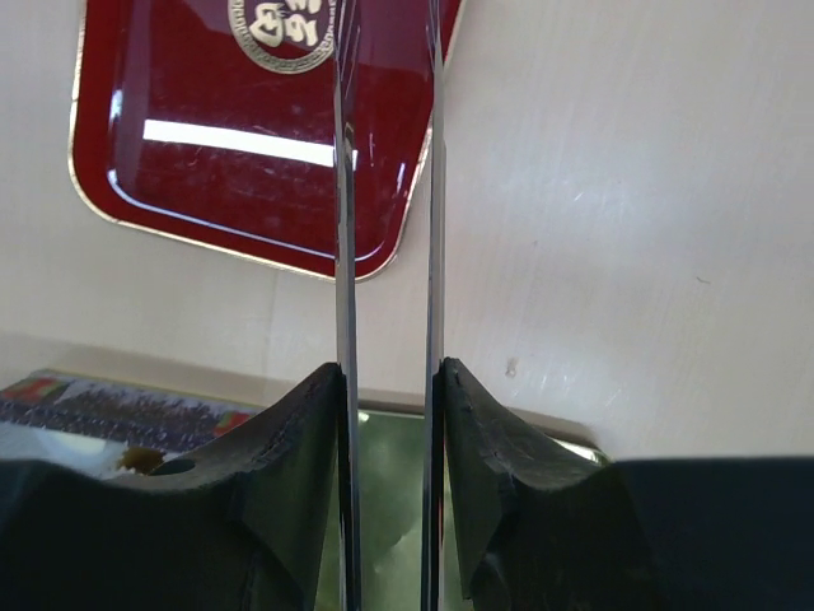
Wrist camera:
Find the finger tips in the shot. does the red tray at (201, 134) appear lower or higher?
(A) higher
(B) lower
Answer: (A) higher
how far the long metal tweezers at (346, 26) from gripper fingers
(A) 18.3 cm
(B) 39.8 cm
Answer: (A) 18.3 cm
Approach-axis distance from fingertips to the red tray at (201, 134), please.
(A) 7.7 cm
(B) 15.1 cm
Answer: (B) 15.1 cm
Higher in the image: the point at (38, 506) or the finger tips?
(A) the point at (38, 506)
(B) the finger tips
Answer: (B) the finger tips
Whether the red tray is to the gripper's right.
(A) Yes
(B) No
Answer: (B) No
